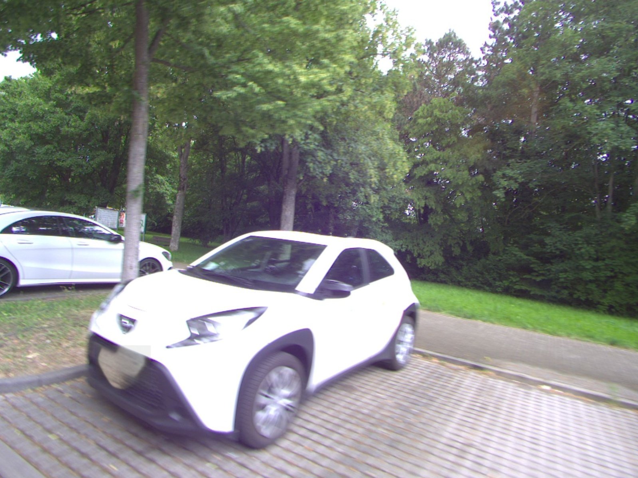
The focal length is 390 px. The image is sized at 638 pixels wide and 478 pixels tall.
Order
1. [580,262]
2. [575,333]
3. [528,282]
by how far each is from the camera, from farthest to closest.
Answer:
[528,282] → [580,262] → [575,333]

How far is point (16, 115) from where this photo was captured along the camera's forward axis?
26035 mm

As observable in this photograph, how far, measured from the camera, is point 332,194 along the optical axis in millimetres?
18531

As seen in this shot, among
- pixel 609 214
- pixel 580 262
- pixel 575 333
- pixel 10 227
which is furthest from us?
pixel 609 214

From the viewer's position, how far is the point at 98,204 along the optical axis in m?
24.4

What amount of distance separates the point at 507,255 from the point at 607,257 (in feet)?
15.0

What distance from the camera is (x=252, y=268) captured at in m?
4.48

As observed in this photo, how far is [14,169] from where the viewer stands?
22.9 m

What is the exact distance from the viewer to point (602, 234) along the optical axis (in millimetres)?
18829

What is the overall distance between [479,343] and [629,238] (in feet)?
53.1

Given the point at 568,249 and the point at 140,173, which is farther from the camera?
the point at 568,249

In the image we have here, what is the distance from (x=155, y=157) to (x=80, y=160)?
4435mm

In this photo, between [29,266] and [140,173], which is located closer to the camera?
[140,173]

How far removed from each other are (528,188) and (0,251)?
22.9 m

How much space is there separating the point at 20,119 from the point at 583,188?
3500 centimetres

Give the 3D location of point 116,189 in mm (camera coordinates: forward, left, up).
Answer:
(32194, 16632, 3883)

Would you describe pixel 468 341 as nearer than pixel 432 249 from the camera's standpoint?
Yes

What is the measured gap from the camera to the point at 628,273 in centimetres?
1712

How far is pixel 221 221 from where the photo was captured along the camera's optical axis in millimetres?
32712

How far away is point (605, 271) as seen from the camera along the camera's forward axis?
57.3 ft

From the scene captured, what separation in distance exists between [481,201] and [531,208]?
12.4 ft

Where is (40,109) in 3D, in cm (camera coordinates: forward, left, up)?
(2145, 1518, 680)

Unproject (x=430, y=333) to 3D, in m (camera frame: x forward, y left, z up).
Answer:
(6.60, -1.87, -1.54)
